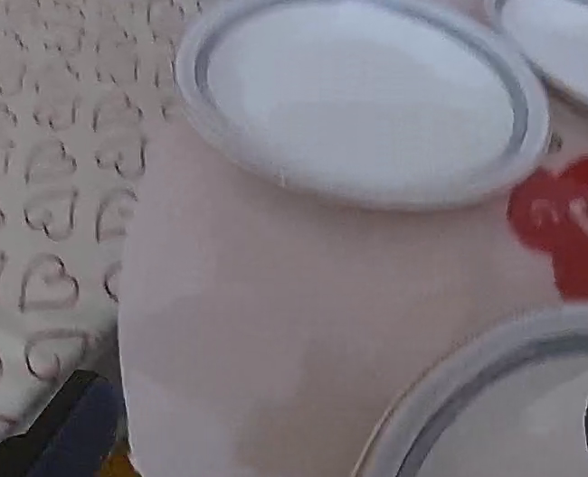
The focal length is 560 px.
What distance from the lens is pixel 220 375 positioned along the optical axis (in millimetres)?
208

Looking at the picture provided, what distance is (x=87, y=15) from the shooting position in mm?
1114

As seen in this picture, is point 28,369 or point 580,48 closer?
point 580,48

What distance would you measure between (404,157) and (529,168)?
0.065m

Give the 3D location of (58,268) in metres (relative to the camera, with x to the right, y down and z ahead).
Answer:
(-0.324, 0.044, 0.750)

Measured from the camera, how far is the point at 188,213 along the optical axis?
25.5 centimetres

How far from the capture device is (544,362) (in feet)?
0.716

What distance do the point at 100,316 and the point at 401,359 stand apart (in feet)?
1.927

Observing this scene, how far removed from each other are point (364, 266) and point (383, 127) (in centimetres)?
9.7

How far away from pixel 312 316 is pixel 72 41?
1.033m

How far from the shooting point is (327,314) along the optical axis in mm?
229

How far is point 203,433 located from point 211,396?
15 millimetres

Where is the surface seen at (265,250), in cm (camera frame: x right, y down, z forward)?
(-1.2, 0.5, 24.6)

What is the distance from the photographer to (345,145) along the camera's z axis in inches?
11.57

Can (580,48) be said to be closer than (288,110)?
No

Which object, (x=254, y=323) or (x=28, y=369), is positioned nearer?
(x=254, y=323)

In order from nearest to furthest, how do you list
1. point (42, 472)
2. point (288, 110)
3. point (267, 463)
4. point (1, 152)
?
point (42, 472) < point (267, 463) < point (288, 110) < point (1, 152)

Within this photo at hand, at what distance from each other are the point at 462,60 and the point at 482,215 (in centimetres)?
13.5

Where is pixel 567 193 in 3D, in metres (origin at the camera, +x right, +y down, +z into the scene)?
(0.147, -0.023, 0.286)

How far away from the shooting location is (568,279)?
0.250m

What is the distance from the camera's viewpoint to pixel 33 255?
2.482 ft

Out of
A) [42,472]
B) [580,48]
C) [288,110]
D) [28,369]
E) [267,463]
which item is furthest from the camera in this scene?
[28,369]

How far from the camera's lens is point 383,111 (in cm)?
31.8
